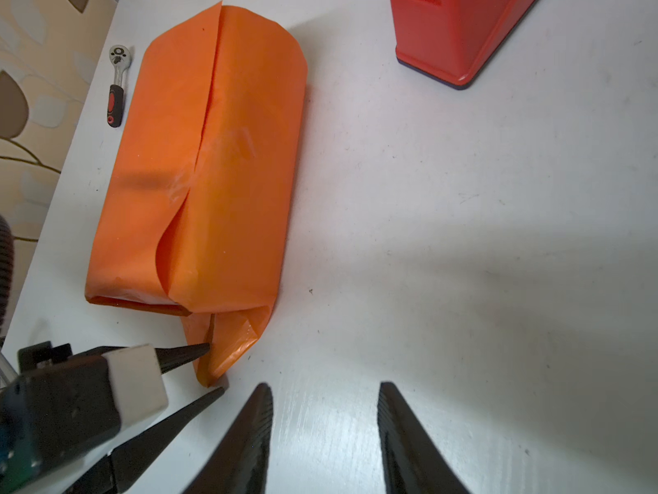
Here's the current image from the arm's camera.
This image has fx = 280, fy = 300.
Query: I want the one farther from the camera, the surface at [174, 178] or the surface at [547, 251].
[A] the surface at [174, 178] [B] the surface at [547, 251]
Result: A
Query: does the surface at [52, 22] sit further than 0.4 m away from the lens
[A] No [B] Yes
Result: B
Query: The surface at [237, 223] is how far from the camera?
[A] 0.287 m [B] 0.177 m
Result: B
Query: Looking at this photo, is the surface at [129, 132] or the surface at [561, 146] farther from where the picture was taken?
[A] the surface at [561, 146] [B] the surface at [129, 132]
Result: B
Query: Give me the range from the camera to the surface at [646, 367].
[A] 0.117 m [B] 0.225 m
Result: A
Query: What's the length of the vector from the surface at [561, 146] to the surface at [52, 22]?
[A] 0.854 m [B] 1.751 m [C] 7.360 m [D] 3.590 m
Result: A
Query: Measure the straight-line distance from the surface at [174, 178] to the surface at [129, 132].
[A] 0.252 m [B] 0.177 m [C] 0.124 m [D] 0.087 m
Result: D
